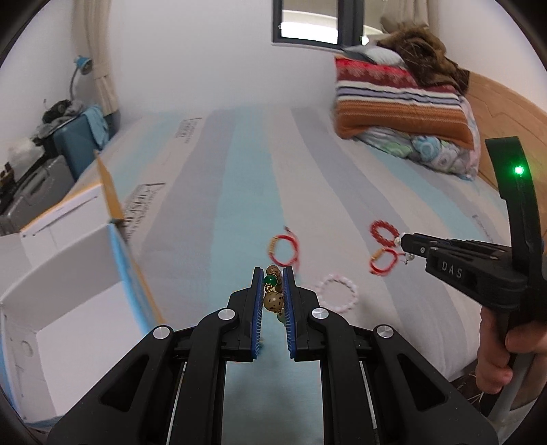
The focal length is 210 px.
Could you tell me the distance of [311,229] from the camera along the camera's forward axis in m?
0.423

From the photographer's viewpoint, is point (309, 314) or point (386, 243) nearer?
point (309, 314)

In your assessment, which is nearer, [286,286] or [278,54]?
[286,286]

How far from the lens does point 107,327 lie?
0.779 feet

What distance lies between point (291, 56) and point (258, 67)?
19.9 cm

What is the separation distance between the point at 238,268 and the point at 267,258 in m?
0.055

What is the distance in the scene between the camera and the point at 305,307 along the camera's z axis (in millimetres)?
85

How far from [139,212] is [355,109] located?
0.880 m

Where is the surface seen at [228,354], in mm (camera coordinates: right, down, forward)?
(-15, 46, 64)

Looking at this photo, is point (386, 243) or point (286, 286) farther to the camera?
point (386, 243)

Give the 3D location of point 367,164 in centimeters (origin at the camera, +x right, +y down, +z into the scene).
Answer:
(35.2, -22.3, 69.5)

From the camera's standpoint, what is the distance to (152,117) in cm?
96.8

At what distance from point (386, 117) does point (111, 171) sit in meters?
1.135

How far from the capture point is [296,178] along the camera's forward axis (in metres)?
0.588

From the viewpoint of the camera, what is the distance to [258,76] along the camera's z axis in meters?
0.966

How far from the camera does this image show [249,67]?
36.30 inches

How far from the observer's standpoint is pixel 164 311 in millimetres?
281

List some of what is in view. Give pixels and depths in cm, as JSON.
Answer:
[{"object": "bed", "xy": [239, 164], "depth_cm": 64.1}]
